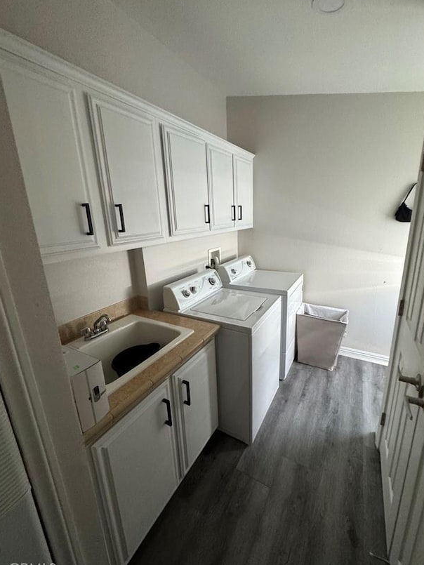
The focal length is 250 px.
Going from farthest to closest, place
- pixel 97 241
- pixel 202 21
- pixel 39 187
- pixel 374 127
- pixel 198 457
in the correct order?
1. pixel 374 127
2. pixel 198 457
3. pixel 202 21
4. pixel 97 241
5. pixel 39 187

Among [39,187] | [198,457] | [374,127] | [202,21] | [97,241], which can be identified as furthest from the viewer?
[374,127]

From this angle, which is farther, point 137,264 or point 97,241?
point 137,264

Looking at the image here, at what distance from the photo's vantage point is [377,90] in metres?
2.00

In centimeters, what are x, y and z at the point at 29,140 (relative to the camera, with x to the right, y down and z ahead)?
(-67, -52, 89)

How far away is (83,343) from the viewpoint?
1.38 meters

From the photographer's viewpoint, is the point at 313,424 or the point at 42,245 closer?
the point at 42,245

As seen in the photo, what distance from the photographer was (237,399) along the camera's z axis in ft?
5.55

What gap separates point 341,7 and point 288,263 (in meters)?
1.94

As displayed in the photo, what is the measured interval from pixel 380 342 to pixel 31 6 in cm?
342

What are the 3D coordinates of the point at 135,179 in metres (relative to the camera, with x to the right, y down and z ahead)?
(-0.41, -0.56, 1.32)

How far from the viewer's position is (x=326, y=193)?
242cm

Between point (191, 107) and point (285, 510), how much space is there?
2818mm

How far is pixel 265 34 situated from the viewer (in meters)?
1.42

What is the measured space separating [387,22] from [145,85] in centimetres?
139

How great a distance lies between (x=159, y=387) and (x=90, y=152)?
112 centimetres

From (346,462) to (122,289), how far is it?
186cm

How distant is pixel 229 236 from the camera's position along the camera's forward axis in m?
2.73

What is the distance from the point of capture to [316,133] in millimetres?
2303

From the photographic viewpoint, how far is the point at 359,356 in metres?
2.68

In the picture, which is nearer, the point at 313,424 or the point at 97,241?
the point at 97,241

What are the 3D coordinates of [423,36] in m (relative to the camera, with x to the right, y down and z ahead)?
(1.17, -1.37, 1.36)

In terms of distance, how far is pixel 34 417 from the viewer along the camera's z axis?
58 cm
